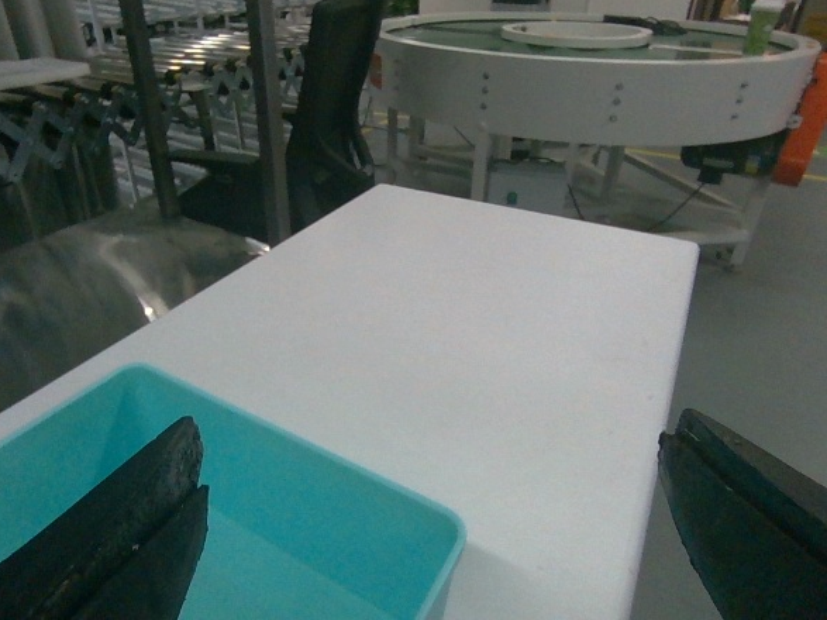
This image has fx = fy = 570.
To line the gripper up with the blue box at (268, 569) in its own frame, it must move 9 inches down.
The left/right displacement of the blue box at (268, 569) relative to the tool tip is 3 inches to the left.
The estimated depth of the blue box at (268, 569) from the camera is 13 inches.
